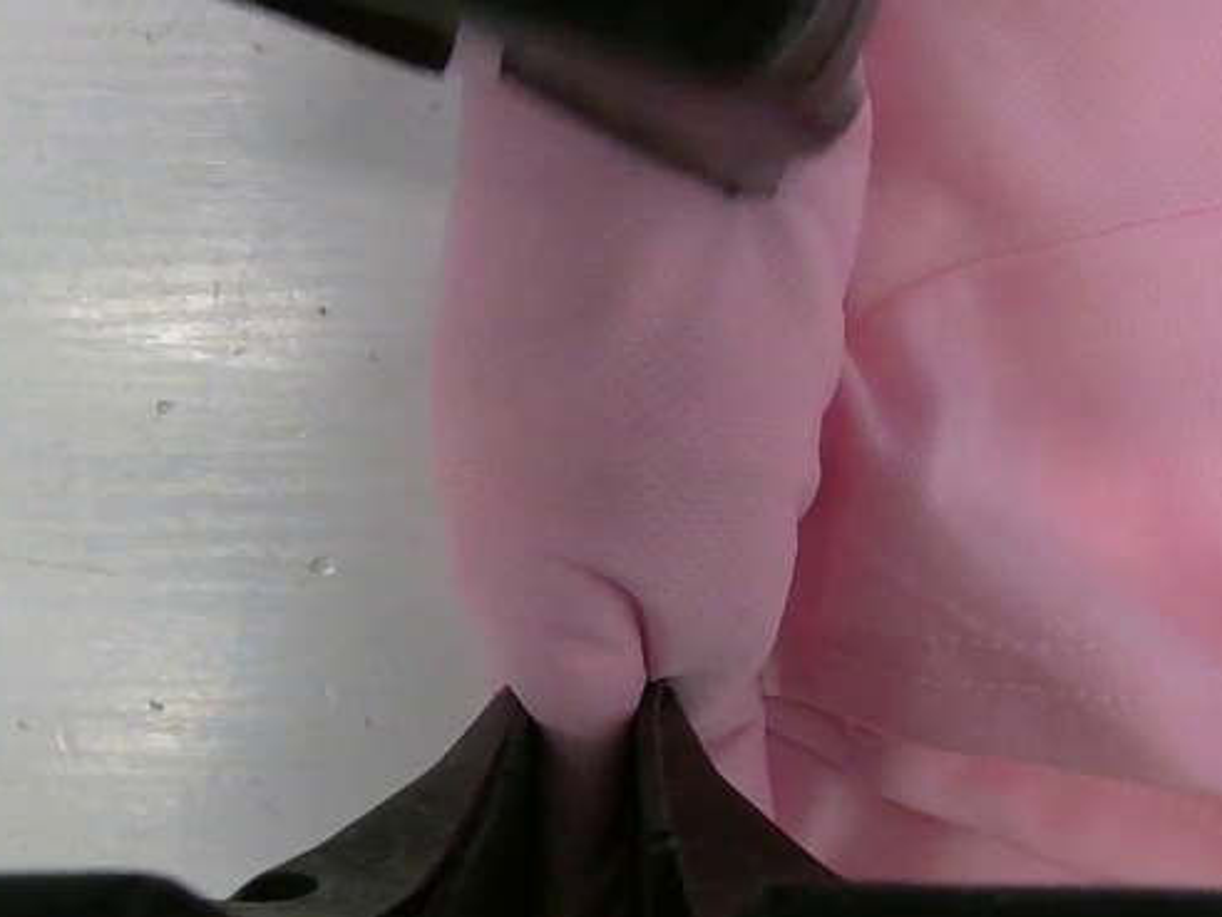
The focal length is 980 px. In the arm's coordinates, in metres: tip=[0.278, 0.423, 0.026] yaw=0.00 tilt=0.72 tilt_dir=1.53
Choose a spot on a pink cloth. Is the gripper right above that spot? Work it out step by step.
Pink cloth: pixel (584, 709)
Where the gripper would land: (589, 712)
Error right in the picture ≈ 0.000 m
Error up in the picture ≈ 0.005 m
Picture right, in the arm's axes = (cos(yaw), sin(yaw)) = (cos(0.00), sin(0.00)) = (1.000, 0.000)
Picture up, in the arm's axes = (-sin(yaw), cos(yaw)) = (0.000, 1.000)
Move = error right · picture right + error up · picture up = 0.000 · (1.000, 0.000) + 0.005 · (0.000, 1.000) = (0.000, 0.005) m
New position = tip + move = (0.278, 0.423) + (0.000, 0.005) = (0.278, 0.428) m
Distance to move = √(0.000² + 0.005²) = 0.005 m
Lined up (within 0.02 m)? 0.005 < 0.02, so yes
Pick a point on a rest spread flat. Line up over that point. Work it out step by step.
Rest spread flat: pixel (1101, 448)
Where the gripper would land: (589, 712)
Error right in the picture ≈ 0.078 m
Error up in the picture ≈ 0.039 m
Picture right, in the arm's axes = (cos(yaw), sin(yaw)) = (cos(0.00), sin(0.00)) = (1.000, 0.000)
Picture up, in the arm's axes = (-sin(yaw), cos(yaw)) = (0.000, 1.000)
Move = error right · picture right + error up · picture up = 0.078 · (1.000, 0.000) + 0.039 · (0.000, 1.000) = (0.078, 0.039) m
New position = tip + move = (0.278, 0.423) + (0.078, 0.039) = (0.356, 0.462) m
Distance to move = √(0.078² + 0.039²) = 0.087 m
Lined up to begin with (within 0.02 m)? 0.087 ≥ 0.02, so no
